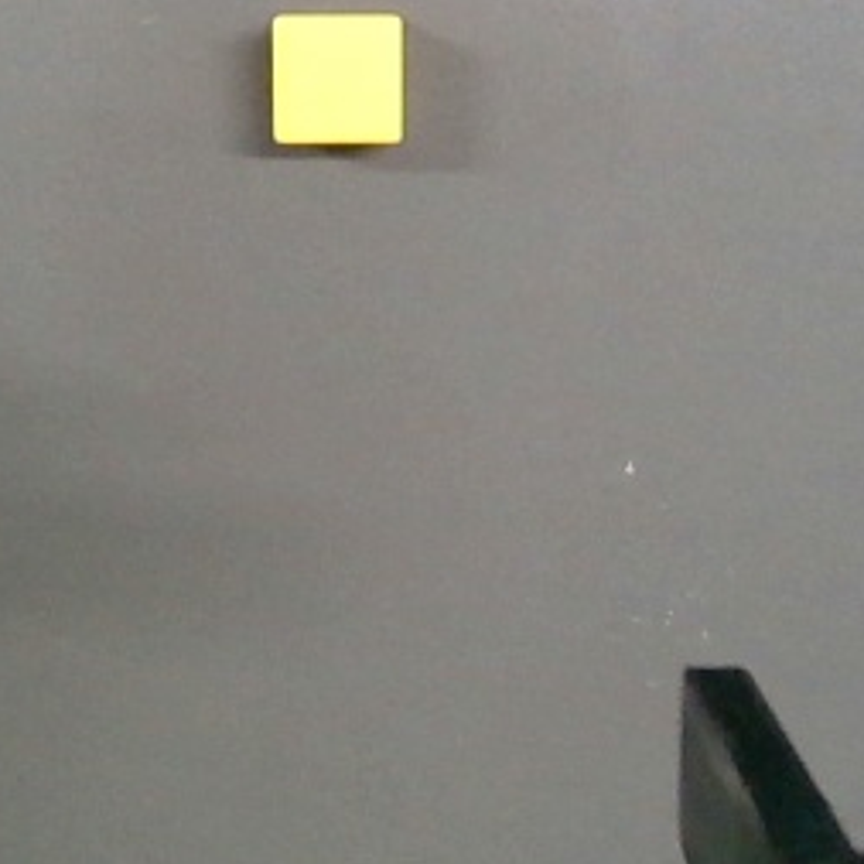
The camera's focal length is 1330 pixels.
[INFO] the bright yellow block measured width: 5.0 centimetres.
